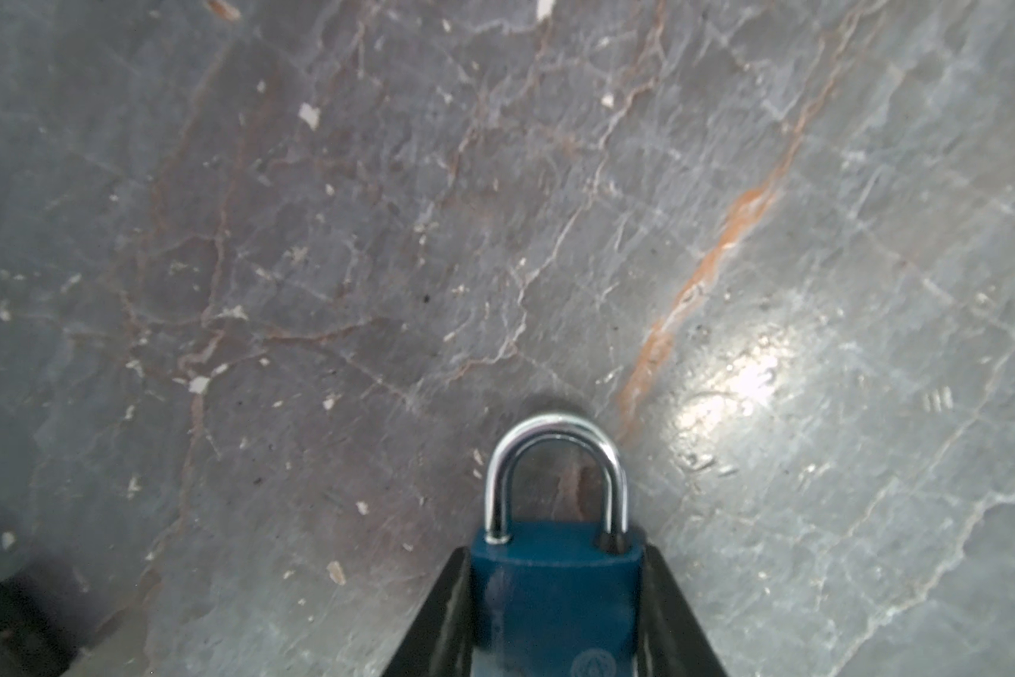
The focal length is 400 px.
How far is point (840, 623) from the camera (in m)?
0.10
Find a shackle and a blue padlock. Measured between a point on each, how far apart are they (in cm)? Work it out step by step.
Shackle: pixel (552, 425), depth ≈ 8.8 cm
Blue padlock: pixel (556, 577), depth ≈ 8.1 cm
Gap across the image ≈ 2.7 cm
Depth gap = 8.8 - 8.1 = 0.7 cm
Distance = √(gap across the image² + depth gap²) = √(2.7² + 0.7²) = 2.8 cm
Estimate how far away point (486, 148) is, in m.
0.08
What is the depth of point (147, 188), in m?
0.09
